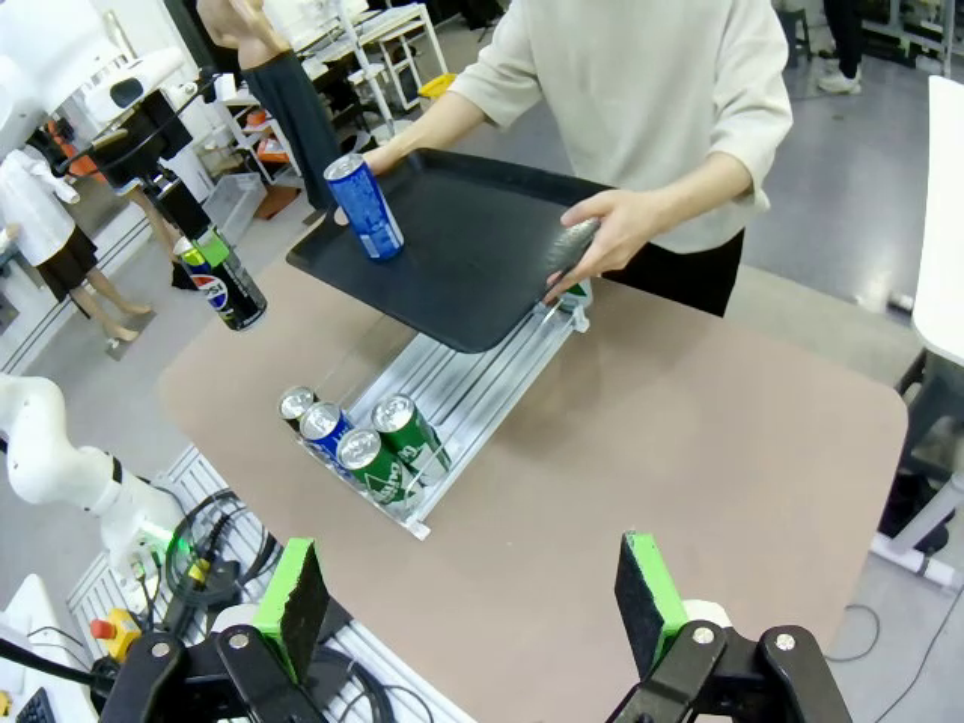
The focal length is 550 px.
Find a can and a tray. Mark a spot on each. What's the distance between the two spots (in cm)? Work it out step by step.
Can: pixel (353, 184), depth ≈ 60.8 cm
Tray: pixel (487, 240), depth ≈ 65.9 cm
Gap in the image plane ≈ 17.0 cm
Depth gap = 65.9 - 60.8 = 5.1 cm
Straight-line distance = √(gap in the image plane² + depth gap²) = √(17.0² + 5.1²) = 17.7 cm
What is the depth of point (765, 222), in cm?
206.2
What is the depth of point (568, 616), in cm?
53.3
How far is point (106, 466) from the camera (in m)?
0.779
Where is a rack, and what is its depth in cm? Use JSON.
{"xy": [463, 392], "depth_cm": 75.1}
